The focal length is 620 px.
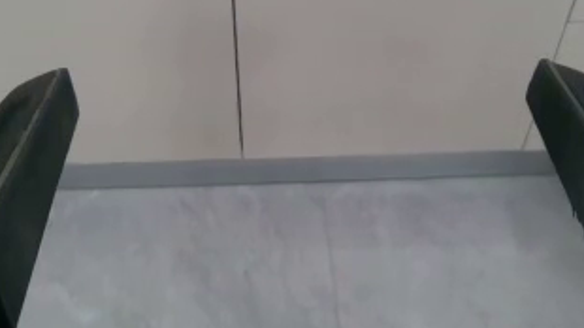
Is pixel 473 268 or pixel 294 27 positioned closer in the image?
pixel 294 27

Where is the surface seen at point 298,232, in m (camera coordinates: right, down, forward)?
(0.008, 0.103, 0.956)

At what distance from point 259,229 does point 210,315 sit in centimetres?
15.9

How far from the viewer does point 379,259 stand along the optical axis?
0.93m

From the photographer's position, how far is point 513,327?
858mm

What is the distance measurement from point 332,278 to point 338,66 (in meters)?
0.31

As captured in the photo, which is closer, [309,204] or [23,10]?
[23,10]

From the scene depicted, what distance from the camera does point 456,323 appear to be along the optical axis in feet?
2.82

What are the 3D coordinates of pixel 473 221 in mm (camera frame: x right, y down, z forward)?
(278, 86, 971)

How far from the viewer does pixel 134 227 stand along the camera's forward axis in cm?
95.2

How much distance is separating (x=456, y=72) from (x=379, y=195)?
26.3cm

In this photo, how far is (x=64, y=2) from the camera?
693 millimetres

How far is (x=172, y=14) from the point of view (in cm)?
72.0

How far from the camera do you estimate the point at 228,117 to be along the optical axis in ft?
2.78

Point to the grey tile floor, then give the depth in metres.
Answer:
(281, 276), 0.904 metres

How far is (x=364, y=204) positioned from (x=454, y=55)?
0.975 ft

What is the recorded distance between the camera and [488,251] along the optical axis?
93.6 centimetres
